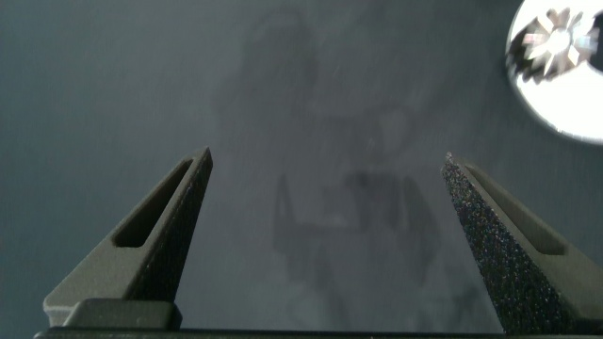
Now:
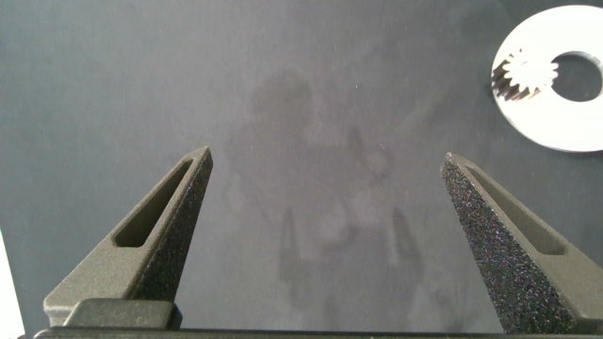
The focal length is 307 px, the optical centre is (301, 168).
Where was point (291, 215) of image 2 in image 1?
[269, 227]
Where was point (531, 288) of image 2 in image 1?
on the gripper
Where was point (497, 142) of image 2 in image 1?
[511, 132]
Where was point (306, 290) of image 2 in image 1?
[291, 309]
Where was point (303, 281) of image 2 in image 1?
[287, 299]
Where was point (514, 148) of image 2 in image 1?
[533, 138]
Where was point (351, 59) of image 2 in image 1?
[331, 34]
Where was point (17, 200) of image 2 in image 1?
out of view
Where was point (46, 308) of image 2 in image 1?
on the gripper
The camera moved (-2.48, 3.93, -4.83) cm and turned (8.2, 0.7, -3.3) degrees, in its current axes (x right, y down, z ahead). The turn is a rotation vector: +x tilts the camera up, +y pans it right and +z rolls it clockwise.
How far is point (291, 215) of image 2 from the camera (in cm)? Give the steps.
Same point in image 1: (269, 227)
Lens distortion: small
With the camera's turn undone = (269, 227) rotated by (-8.2, -0.7, 3.3) degrees = (259, 272)
Disparity in y = 272 − 215 = 57 px
Pixels from centre = 272 − 168 = 104 px
Depth = (focal length × move down − pixels from centre × move ahead) / disparity = (307 × 3.93 − 104 × (-4.83)) / 57 = (1206.51 − (-502.32)) / 57 = 1708.83 / 57 = 30.0 cm
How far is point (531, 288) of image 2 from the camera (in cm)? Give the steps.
Same point in image 1: it moves with the camera, so can't triangulate
Depth by eye ≈ 7.5 cm
